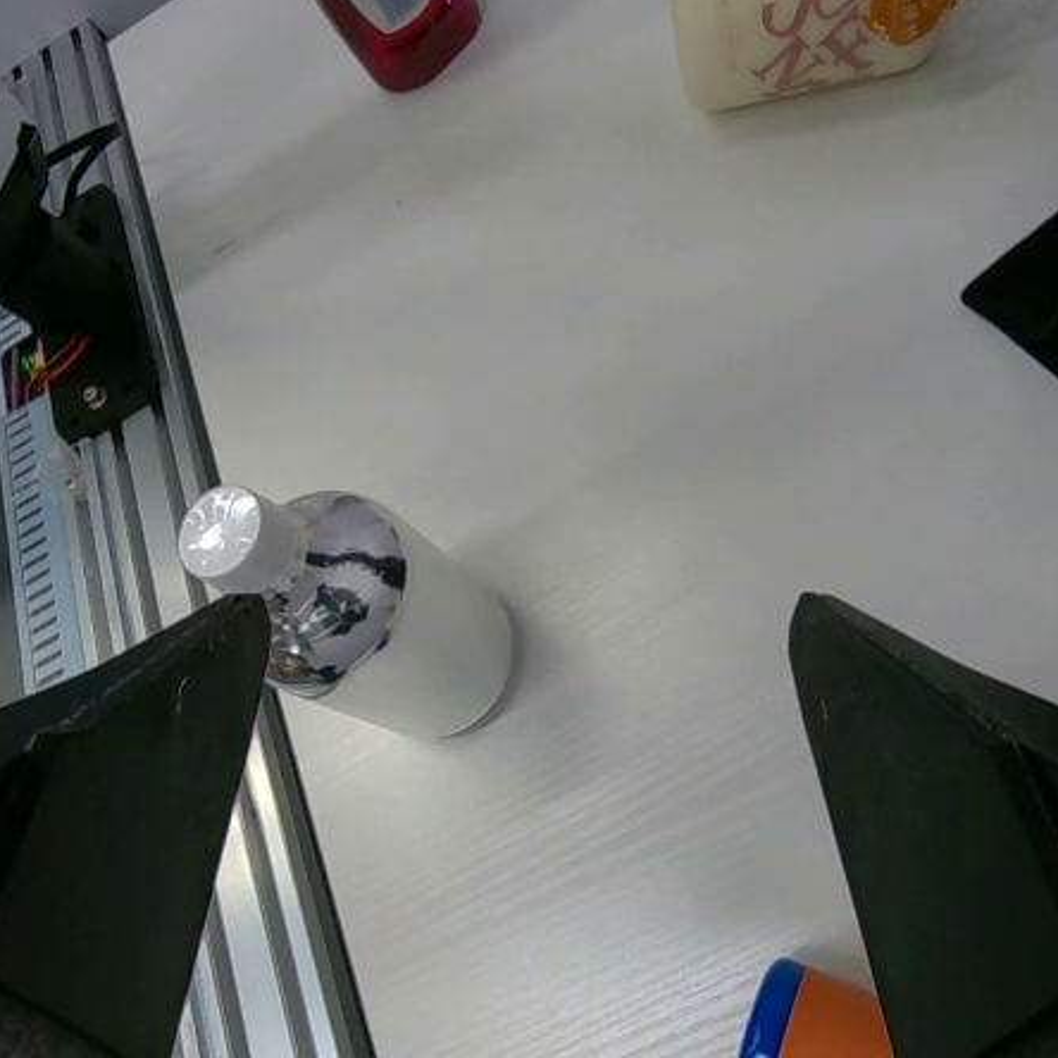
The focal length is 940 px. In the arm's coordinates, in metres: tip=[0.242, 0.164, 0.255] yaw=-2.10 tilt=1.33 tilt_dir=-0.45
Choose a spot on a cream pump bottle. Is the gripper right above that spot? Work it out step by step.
Cream pump bottle: at (808, 3)
Where the gripper would land: (730, 807)
Offset right in the picture ≈ 0.078 m
Offset up in the picture ≈ 0.335 m
Picture right, in the arm's axes = (cos(yaw), sin(yaw)) = (cos(-2.10), sin(-2.10)) = (-0.505, -0.863)
Picture up, in the arm's axes = (-sin(yaw), cos(yaw)) = (0.863, -0.505)
Move = offset right × picture right + offset up × picture up = 0.078 × (-0.505, -0.863) + 0.335 × (0.863, -0.505) = (0.250, -0.236) m
New position = tip + move = (0.242, 0.164) + (0.250, -0.236) = (0.492, -0.072) m
Distance to move = √(0.250² + (-0.236)²) = 0.344 m
Lined up (within 0.02 m)? 0.344 ≥ 0.02, so no
